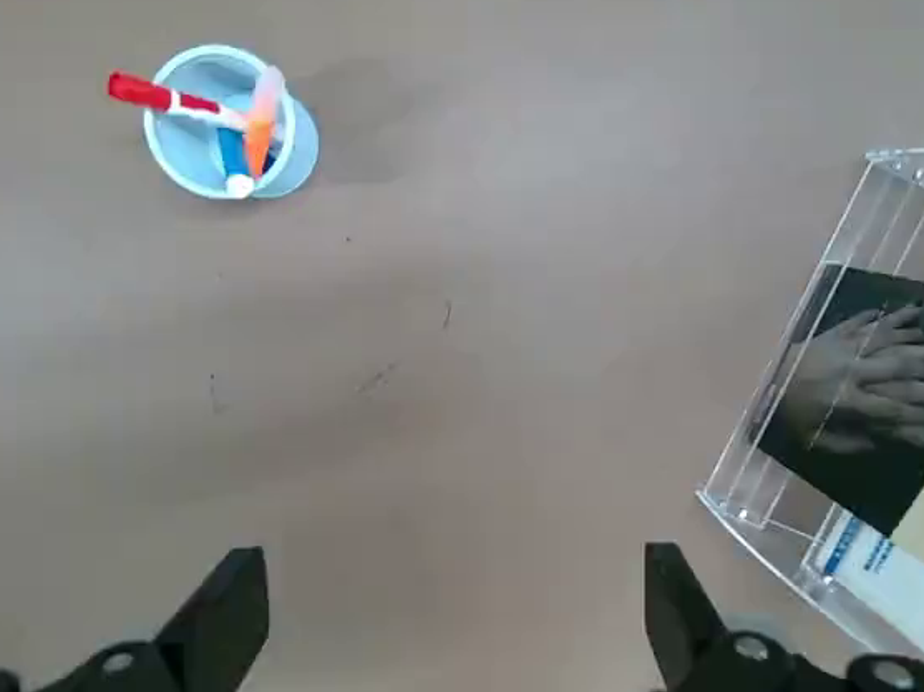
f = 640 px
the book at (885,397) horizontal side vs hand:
right
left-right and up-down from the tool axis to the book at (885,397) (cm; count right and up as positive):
[27.1, -2.8]
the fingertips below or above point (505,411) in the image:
below
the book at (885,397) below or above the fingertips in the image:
above
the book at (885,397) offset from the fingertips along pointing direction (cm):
27.7
